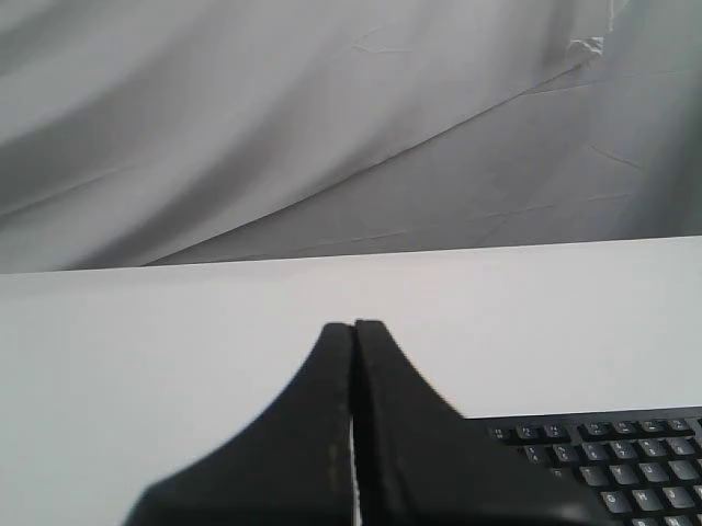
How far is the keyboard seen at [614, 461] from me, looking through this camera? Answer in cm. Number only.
22.8
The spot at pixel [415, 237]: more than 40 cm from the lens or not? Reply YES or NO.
YES
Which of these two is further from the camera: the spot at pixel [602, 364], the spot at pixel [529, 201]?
spot at pixel [529, 201]
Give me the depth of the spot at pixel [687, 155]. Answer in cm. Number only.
70.4
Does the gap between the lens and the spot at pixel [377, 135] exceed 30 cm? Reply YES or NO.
YES
